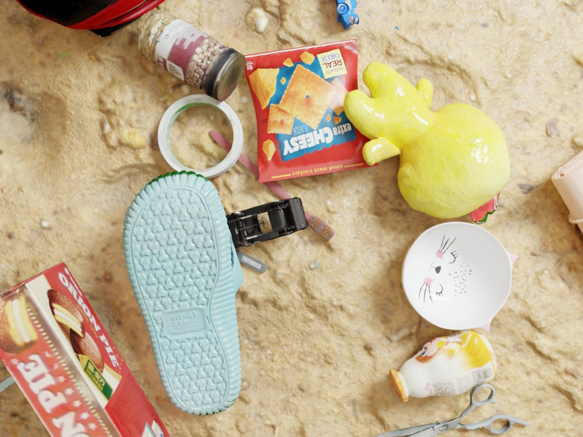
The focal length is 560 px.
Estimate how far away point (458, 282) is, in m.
0.583
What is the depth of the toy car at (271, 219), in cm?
61.0
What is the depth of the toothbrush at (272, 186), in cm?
62.8
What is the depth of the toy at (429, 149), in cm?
58.9
